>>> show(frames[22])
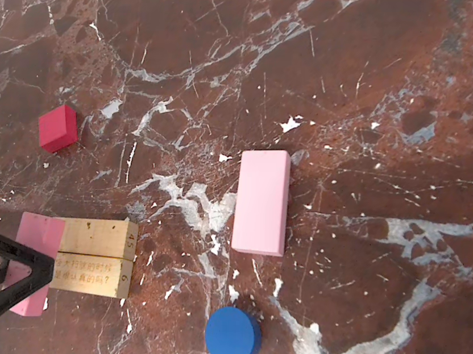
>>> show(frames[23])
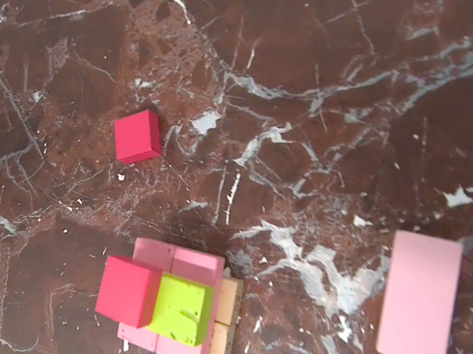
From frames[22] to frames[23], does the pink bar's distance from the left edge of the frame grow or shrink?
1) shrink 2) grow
2) grow
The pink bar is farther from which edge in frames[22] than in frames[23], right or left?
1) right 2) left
1) right
